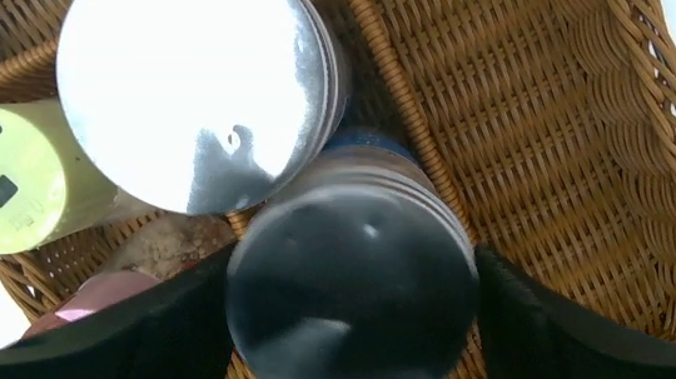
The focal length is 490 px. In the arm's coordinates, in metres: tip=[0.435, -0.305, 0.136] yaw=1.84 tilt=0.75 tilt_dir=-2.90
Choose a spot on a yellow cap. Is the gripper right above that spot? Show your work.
Yellow cap: at (41, 192)
Spot straight below the gripper: (356, 248)
Offset right in the picture ~ -0.096 m
Offset up in the picture ~ 0.017 m
Picture right, in the arm's axes = (cos(yaw), sin(yaw)) = (cos(1.84), sin(1.84)) = (-0.266, 0.964)
Picture up, in the arm's axes = (-sin(yaw), cos(yaw)) = (-0.964, -0.266)
Move = offset right * picture right + offset up * picture up = -0.096 * (-0.266, 0.964) + 0.017 * (-0.964, -0.266) = (0.009, -0.097) m
New position = tip + move = (0.435, -0.305) + (0.009, -0.097) = (0.444, -0.402) m
Length of the move = sqrt(0.009**2 + (-0.097)**2) = 0.097 m
Lined up (within 0.02 m)? 0.097 >= 0.02, so no
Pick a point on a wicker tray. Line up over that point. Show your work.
Wicker tray: at (497, 16)
Spot straight below the gripper: (356, 248)
Offset right in the picture ~ 0.067 m
Offset up in the picture ~ 0.090 m
Picture right, in the arm's axes = (cos(yaw), sin(yaw)) = (cos(1.84), sin(1.84)) = (-0.266, 0.964)
Picture up, in the arm's axes = (-sin(yaw), cos(yaw)) = (-0.964, -0.266)
Move = offset right * picture right + offset up * picture up = 0.067 * (-0.266, 0.964) + 0.090 * (-0.964, -0.266) = (-0.105, 0.041) m
New position = tip + move = (0.435, -0.305) + (-0.105, 0.041) = (0.330, -0.264) m
Length of the move = sqrt((-0.105)**2 + 0.041**2) = 0.113 m
Lined up to begin with (within 0.02 m)? 0.113 >= 0.02, so no
